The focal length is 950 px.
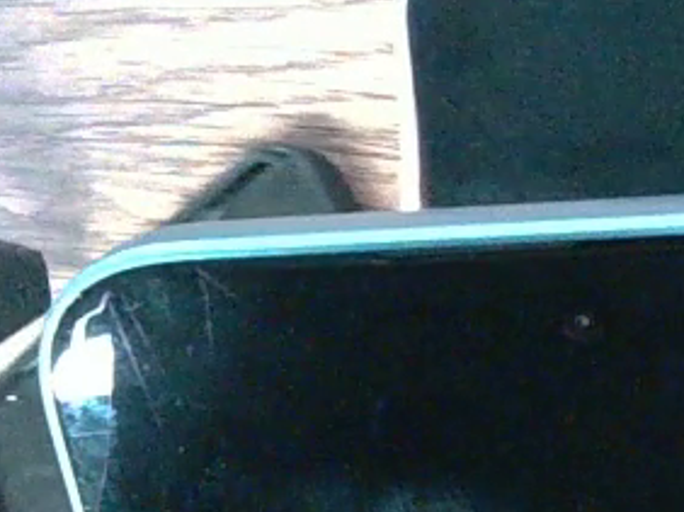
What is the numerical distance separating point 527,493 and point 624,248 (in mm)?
23

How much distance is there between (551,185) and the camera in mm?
174

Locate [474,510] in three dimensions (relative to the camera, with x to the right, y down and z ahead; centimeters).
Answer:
(1.1, 2.2, 7.9)

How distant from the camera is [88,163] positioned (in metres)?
0.263

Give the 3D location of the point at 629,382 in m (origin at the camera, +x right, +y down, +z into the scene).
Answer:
(0.023, 0.010, 0.072)

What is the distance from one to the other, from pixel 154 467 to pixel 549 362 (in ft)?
0.118

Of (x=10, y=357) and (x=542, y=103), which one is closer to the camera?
(x=542, y=103)

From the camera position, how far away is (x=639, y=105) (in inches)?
6.47

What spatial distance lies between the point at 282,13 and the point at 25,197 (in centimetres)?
9.7

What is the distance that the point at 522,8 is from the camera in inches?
7.01

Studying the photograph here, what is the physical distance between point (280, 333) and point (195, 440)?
1.3 centimetres

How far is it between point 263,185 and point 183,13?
0.176 ft

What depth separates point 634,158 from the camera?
0.165 metres

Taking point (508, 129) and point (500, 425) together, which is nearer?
point (500, 425)

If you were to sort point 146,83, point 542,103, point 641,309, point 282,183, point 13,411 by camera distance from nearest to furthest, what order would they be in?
1. point 641,309
2. point 542,103
3. point 282,183
4. point 146,83
5. point 13,411

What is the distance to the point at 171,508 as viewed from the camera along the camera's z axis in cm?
8.6

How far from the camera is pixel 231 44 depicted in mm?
236

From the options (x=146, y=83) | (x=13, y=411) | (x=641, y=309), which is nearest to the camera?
(x=641, y=309)

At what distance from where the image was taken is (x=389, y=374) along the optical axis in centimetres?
7.7

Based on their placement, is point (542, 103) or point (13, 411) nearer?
point (542, 103)

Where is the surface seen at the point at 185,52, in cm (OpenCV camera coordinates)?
(-3.6, -4.8, 24.4)

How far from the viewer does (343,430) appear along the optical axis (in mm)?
80
